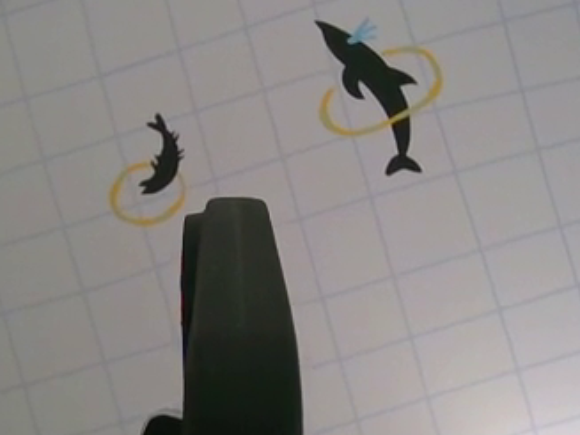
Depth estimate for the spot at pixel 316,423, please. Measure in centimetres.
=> 72.3 cm.
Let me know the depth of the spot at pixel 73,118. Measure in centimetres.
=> 72.5 cm.
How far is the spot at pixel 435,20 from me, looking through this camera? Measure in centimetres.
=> 76.9 cm.
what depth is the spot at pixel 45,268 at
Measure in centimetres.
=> 70.8 cm.
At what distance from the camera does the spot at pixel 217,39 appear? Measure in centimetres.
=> 74.6 cm.
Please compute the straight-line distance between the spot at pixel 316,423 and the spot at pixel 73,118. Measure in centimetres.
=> 41.1 cm.
